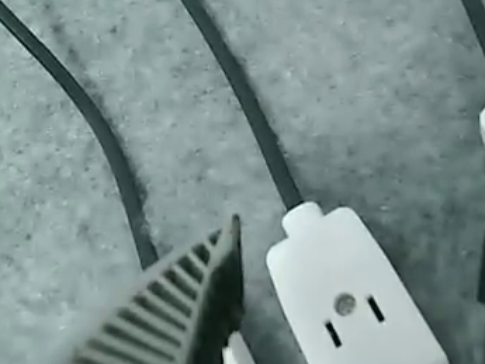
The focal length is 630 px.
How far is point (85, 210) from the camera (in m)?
0.21
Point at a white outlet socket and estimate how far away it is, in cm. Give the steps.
Position in the image: (356, 316)
Edge pixels: (297, 338), (398, 278)
Span in pixels = sqrt((398 - 297)^2 + (338 - 278)^2) = 117 px
True span ≈ 3.0 cm
Depth = focal length * true span / span in pixels = 630 * 3.0 / 117 = 16.2 cm
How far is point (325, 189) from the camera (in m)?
0.19
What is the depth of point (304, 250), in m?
0.17
